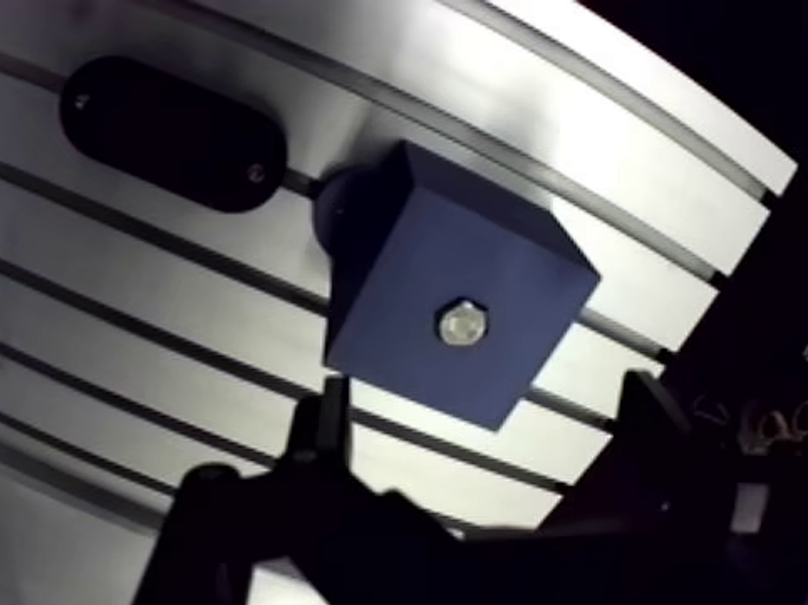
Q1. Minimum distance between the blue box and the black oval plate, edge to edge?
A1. 2.8 centimetres

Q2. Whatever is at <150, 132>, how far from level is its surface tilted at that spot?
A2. 6°

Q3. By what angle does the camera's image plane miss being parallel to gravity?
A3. 63°

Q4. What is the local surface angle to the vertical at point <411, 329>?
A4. 89°

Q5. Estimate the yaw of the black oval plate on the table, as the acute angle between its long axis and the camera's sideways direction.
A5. 28°

